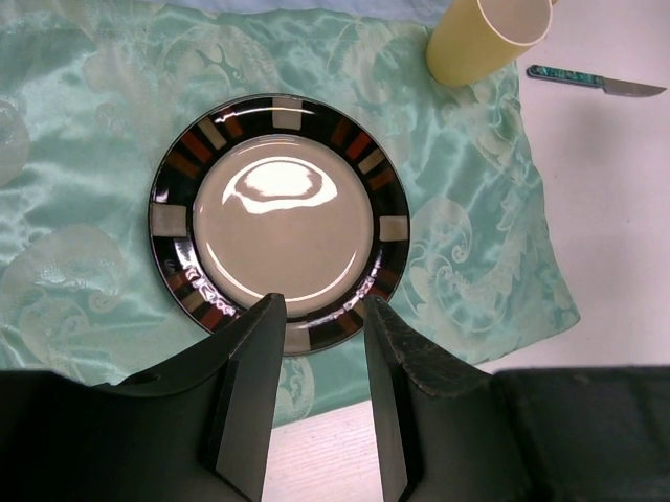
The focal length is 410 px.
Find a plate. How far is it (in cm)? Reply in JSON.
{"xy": [277, 198], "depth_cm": 36.1}
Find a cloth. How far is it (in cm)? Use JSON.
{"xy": [106, 78], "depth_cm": 32.7}
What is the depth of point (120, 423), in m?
0.046
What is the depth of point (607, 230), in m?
0.496
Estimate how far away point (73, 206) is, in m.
0.312
